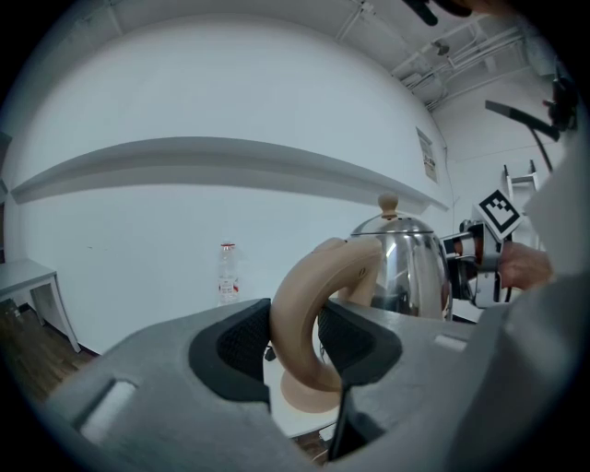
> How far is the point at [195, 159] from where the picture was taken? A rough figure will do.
528 millimeters
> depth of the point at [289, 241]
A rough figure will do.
697 millimeters
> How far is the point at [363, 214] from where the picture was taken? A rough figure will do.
839 millimeters
